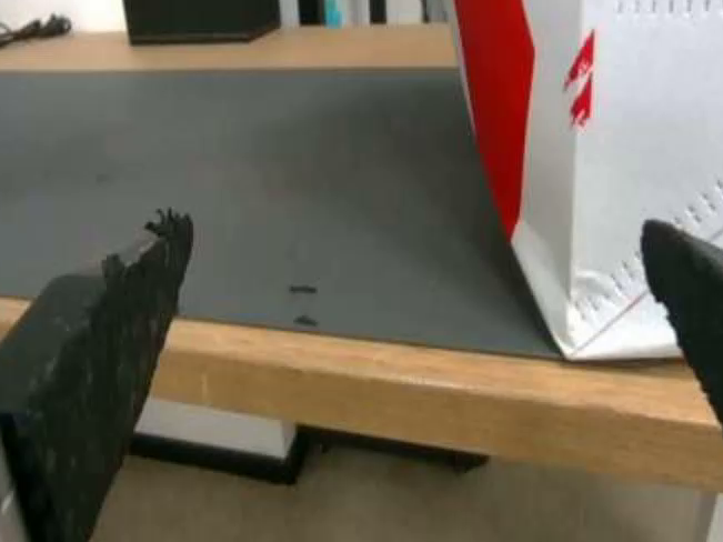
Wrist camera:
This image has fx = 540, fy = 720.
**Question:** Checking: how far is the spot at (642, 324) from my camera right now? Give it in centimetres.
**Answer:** Roughly 22.4 centimetres from the viewpoint.

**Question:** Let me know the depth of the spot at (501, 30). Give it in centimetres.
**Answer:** That's 22.1 centimetres.

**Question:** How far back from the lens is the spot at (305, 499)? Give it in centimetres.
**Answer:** Maybe 122.6 centimetres.

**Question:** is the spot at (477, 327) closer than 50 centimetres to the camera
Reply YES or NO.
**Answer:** YES

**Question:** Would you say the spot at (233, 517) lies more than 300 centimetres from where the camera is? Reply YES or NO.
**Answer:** NO

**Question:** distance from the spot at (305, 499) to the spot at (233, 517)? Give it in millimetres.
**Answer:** Roughly 159 millimetres in a straight line.

